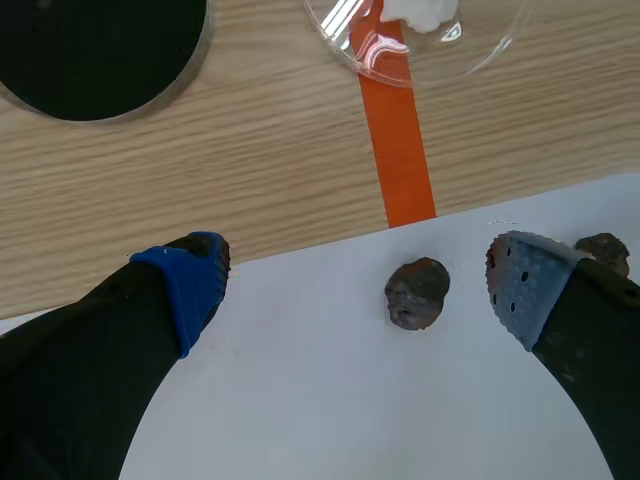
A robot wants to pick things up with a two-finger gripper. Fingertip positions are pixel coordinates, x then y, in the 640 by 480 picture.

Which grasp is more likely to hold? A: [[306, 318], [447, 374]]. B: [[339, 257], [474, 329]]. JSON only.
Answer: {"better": "B", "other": "misses"}

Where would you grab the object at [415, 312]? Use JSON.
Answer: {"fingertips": [[367, 264], [454, 315]]}

